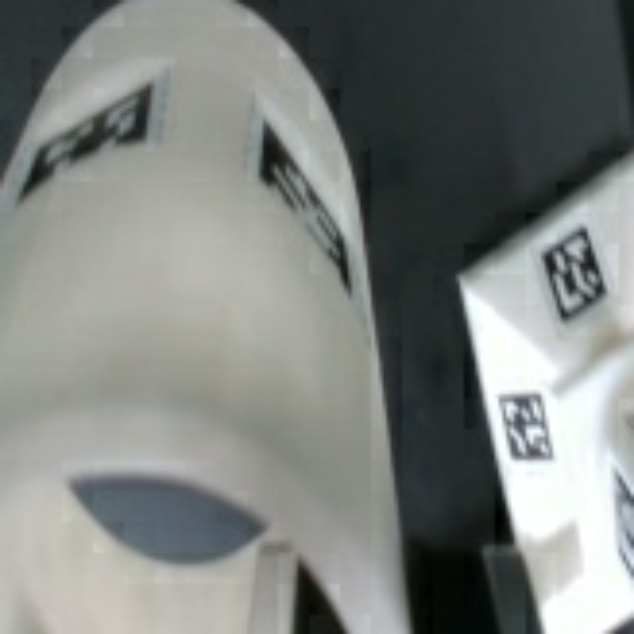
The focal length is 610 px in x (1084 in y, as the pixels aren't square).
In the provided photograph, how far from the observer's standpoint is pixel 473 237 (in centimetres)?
26.8

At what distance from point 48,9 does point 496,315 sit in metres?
0.20

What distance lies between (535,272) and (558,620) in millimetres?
88

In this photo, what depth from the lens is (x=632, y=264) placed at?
252 mm

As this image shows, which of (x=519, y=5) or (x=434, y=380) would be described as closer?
(x=519, y=5)

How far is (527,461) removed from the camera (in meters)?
0.28

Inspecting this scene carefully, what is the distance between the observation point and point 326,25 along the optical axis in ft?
0.82

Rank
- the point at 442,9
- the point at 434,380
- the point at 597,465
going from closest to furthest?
the point at 597,465 < the point at 442,9 < the point at 434,380

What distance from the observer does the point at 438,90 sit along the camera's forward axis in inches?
10.11

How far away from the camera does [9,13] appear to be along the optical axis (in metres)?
0.25

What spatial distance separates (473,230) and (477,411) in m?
0.05

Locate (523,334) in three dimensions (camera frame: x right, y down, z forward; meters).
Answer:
(0.090, 0.004, 0.263)

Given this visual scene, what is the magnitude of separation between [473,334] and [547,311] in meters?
0.03

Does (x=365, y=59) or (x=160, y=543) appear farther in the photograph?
(x=160, y=543)

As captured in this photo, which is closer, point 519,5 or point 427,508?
point 519,5

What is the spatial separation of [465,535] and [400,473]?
1.49 inches

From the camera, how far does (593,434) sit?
22.2 cm

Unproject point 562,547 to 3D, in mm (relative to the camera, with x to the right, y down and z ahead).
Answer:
(113, 59, 279)

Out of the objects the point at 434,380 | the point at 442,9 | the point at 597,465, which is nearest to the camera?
the point at 597,465

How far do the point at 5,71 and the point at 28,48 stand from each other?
0.01 metres

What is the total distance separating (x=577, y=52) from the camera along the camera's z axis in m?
0.26

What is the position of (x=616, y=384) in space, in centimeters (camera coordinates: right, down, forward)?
(10.8, 1.4, 21.7)

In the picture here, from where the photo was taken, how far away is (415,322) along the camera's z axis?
27.5 centimetres
